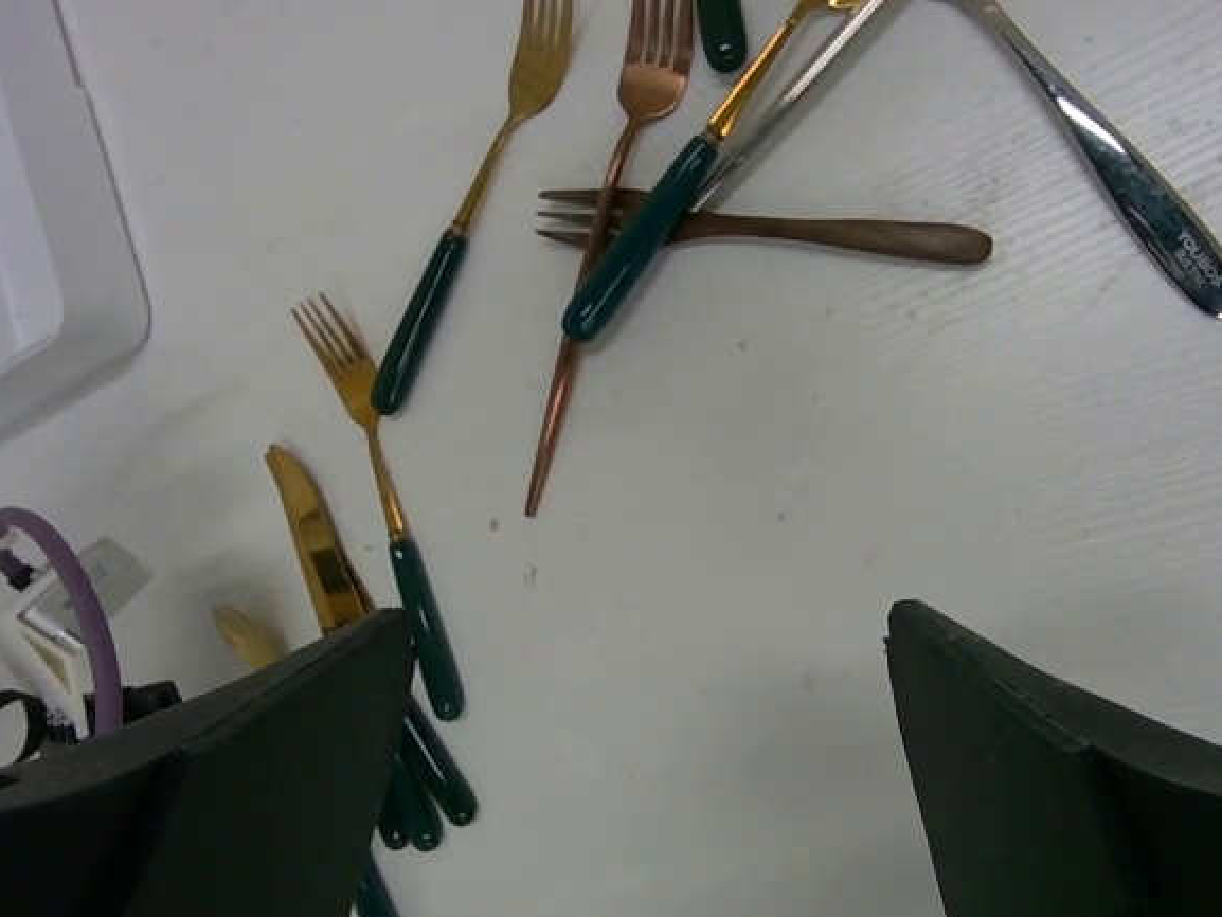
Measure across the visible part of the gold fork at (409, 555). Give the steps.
Physical size: about 19.4 cm
Opposite edges: (317, 295), (463, 704)
Size in the image = sqrt((463 - 317)^2 + (704 - 295)^2) = 434 px
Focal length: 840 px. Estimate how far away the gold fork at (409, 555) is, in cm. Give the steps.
Depth = focal length * physical size / size in the image = 840 * 19.4 / 434 = 37.5 cm
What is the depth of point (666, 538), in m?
0.318
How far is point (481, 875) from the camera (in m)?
0.370
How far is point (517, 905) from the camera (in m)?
0.364
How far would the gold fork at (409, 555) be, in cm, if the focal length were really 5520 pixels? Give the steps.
Depth = focal length * physical size / size in the image = 5520 * 19.4 / 434 = 246.7 cm
